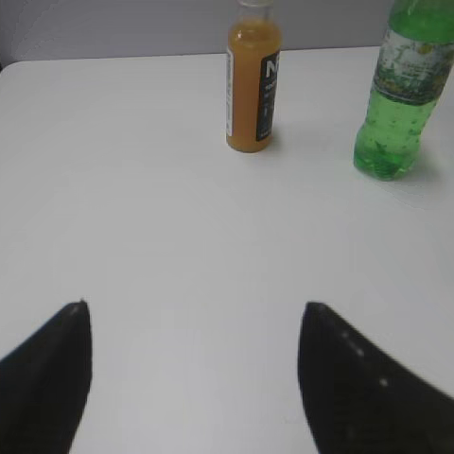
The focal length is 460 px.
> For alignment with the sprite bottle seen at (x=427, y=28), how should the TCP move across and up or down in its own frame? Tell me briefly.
17.4 cm right and 8.0 cm up, then it's aligned.
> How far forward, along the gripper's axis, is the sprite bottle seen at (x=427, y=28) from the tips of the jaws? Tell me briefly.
Estimated 27.0 cm.
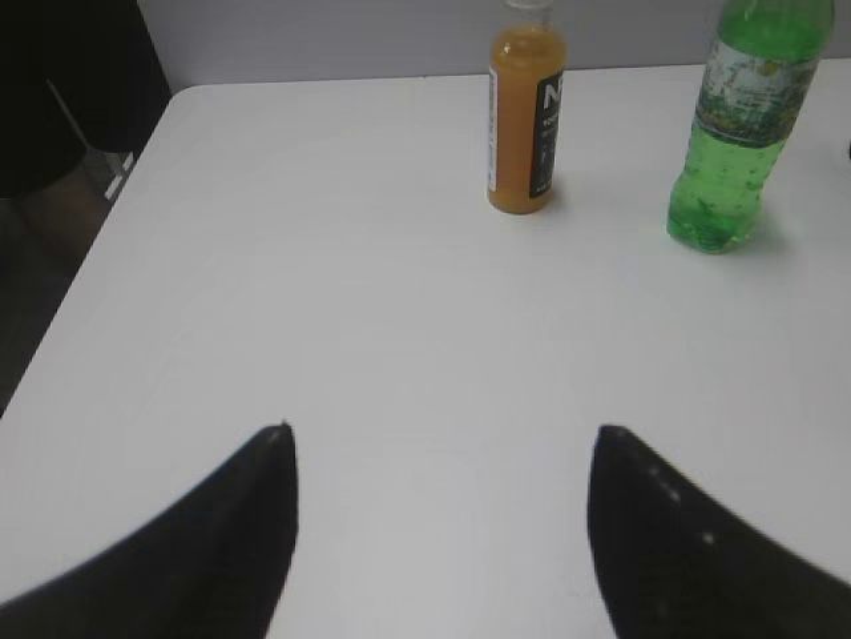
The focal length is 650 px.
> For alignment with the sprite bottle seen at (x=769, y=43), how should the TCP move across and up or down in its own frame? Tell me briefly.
17.4 cm right and 7.8 cm up, then it's aligned.
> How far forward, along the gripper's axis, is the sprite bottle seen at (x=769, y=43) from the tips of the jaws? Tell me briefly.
Estimated 27.0 cm.
